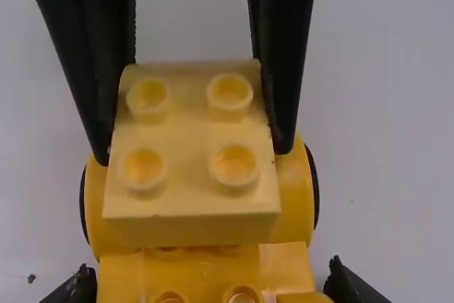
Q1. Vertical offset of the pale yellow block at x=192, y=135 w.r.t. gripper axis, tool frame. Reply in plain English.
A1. About 4.4 centimeters up.

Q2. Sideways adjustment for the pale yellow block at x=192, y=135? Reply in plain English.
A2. Approximately 0.3 centimeters left.

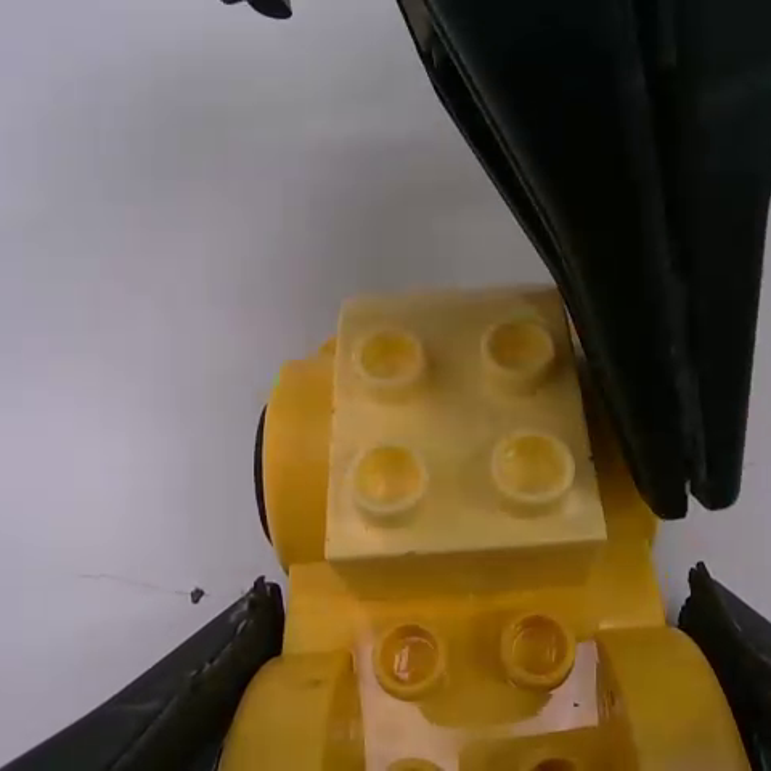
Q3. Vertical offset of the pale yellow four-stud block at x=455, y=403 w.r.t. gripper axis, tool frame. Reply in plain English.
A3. About 3.5 centimeters up.

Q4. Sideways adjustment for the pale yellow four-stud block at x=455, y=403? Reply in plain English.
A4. Approximately 0.3 centimeters left.

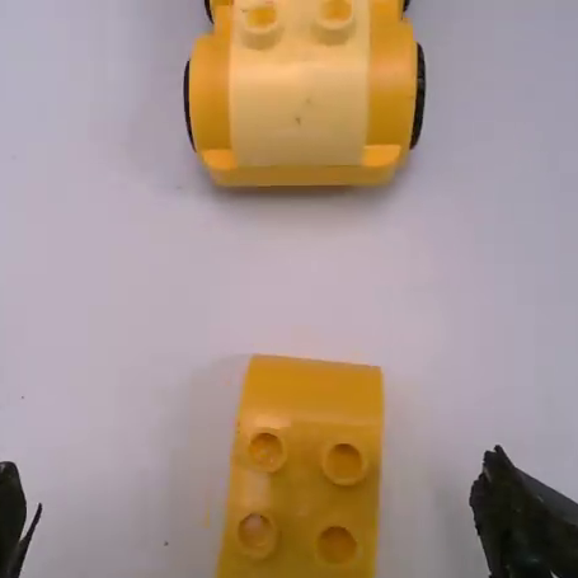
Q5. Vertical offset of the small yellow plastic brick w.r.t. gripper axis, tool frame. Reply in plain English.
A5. About 0.5 centimeters down.

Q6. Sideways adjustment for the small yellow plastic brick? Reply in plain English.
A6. Approximately 1.2 centimeters right.

